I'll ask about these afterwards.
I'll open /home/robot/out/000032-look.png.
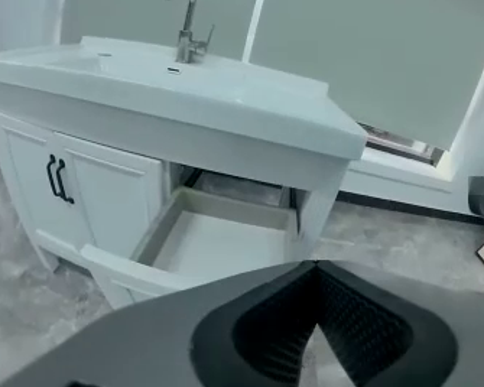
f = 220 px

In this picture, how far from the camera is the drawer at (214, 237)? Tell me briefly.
Roughly 48.2 cm from the viewpoint.

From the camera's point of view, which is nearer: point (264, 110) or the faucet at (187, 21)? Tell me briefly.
The closer one is point (264, 110).

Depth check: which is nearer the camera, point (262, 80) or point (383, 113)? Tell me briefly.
Point (262, 80), I think.

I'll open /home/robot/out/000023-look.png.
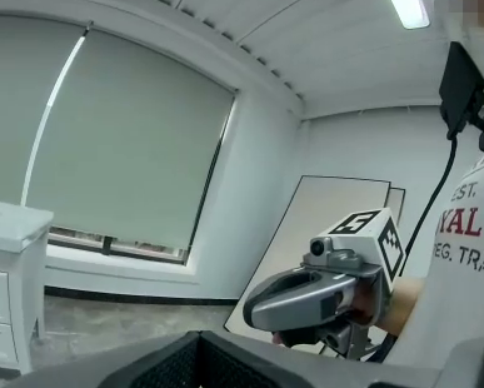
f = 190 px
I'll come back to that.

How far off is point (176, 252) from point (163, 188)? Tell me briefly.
Roughly 85.5 cm in a straight line.

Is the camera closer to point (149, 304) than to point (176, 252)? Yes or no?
yes

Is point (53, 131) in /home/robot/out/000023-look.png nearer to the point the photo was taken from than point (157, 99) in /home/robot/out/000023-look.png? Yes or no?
yes

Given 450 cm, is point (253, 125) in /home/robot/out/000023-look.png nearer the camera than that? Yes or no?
yes

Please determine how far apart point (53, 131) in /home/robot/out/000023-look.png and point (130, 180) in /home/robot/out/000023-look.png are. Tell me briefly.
About 86.3 cm, straight-line.

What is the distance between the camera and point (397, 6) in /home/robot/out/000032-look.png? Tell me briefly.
It's 84.1 cm away.

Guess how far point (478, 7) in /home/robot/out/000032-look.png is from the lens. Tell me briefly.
I'd say 58.4 cm.

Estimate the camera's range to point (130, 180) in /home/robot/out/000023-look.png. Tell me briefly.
Depth: 162.5 cm.

